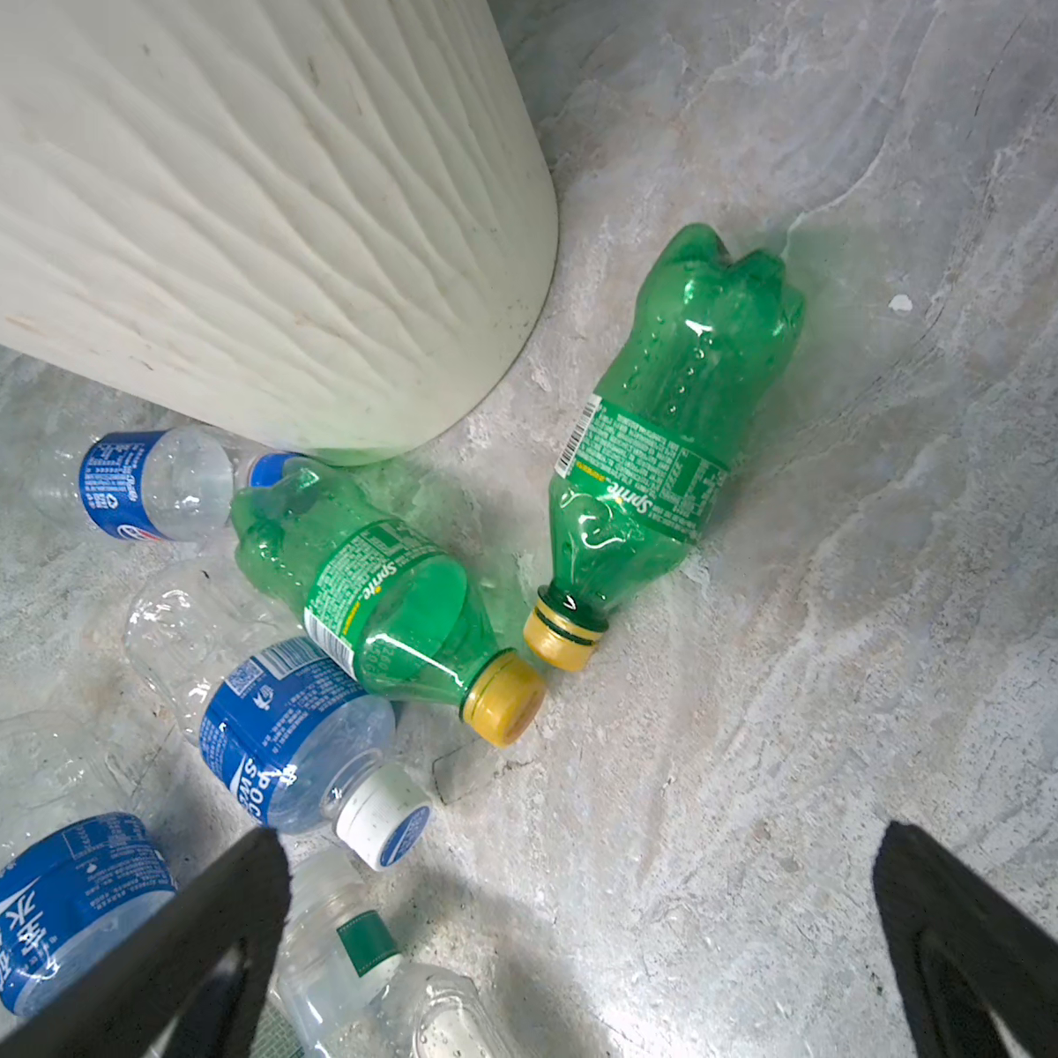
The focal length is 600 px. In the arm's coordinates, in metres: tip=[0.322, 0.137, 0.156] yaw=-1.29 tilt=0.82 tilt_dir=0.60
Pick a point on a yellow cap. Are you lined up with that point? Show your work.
Yellow cap: pixel (504, 699)
Spot straight below the gripper: (695, 774)
Error right in the picture: about -0.061 m
Error up in the picture: about 0.025 m
Picture right, in the arm's axes = (cos(yaw), sin(yaw)) = (cos(-1.29), sin(-1.29)) = (0.277, -0.961)
Picture up, in the arm's axes = (-sin(yaw), cos(yaw)) = (0.961, 0.277)
Move = error right * picture right + error up * picture up = -0.061 * (0.277, -0.961) + 0.025 * (0.961, 0.277) = (0.007, 0.066) m
New position = tip + move = (0.322, 0.137) + (0.007, 0.066) = (0.329, 0.203) m
Length of the move = sqrt(0.007^2 + 0.066^2) = 0.066 m
Lined up (within 0.02 m)? 0.066 >= 0.02, so no
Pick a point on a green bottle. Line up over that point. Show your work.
Green bottle: pixel (651, 446)
Spot straight below the gripper: (695, 774)
Error right in the picture: about 0.000 m
Error up in the picture: about 0.103 m
Picture right, in the arm's axes = (cos(yaw), sin(yaw)) = (cos(-1.29), sin(-1.29)) = (0.277, -0.961)
Picture up, in the arm's axes = (-sin(yaw), cos(yaw)) = (0.961, 0.277)
Move = error right * picture right + error up * picture up = 0.000 * (0.277, -0.961) + 0.103 * (0.961, 0.277) = (0.099, 0.029) m
New position = tip + move = (0.322, 0.137) + (0.099, 0.029) = (0.421, 0.166) m
Length of the move = sqrt(0.099^2 + 0.029^2) = 0.103 m
Lined up to begin with (within 0.02 m)? 0.103 >= 0.02, so no
